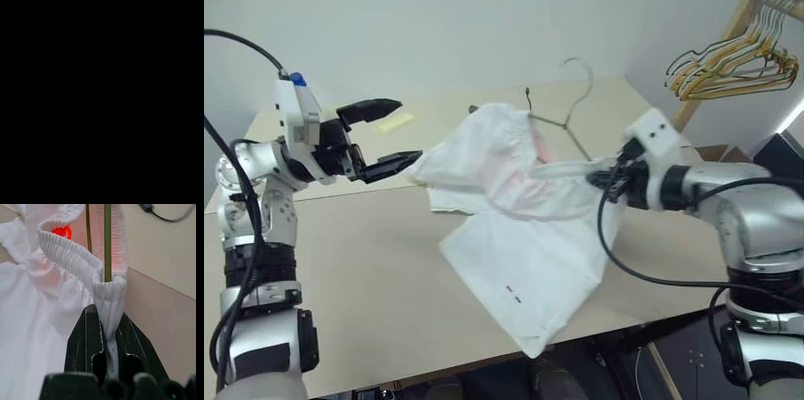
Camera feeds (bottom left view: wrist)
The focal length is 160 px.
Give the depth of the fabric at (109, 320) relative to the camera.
around 68 mm
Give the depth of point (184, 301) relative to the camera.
around 318 mm
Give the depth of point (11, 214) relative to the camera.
around 361 mm
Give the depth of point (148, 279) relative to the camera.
around 333 mm
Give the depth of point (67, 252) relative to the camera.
around 96 mm
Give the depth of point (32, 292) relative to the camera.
around 266 mm
